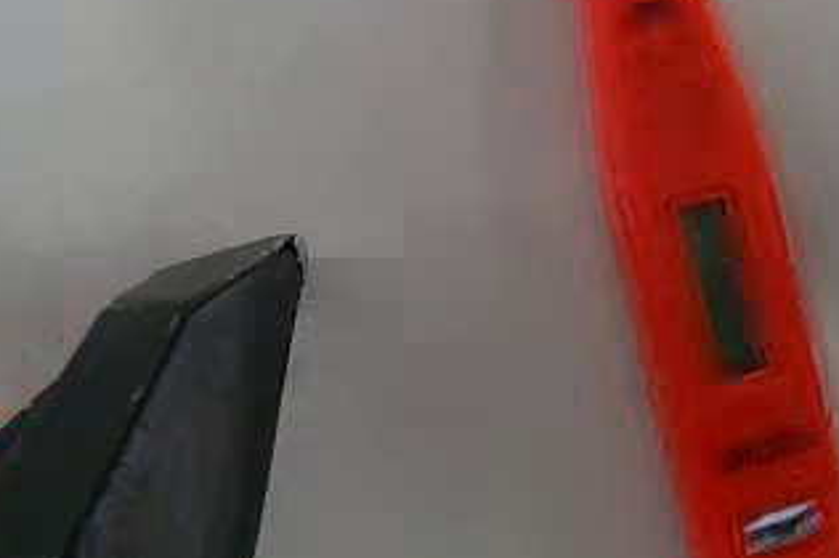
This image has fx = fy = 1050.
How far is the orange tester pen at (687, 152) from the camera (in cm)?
10.4
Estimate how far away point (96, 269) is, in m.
0.103
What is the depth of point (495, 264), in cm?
10.9
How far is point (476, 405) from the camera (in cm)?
10.8
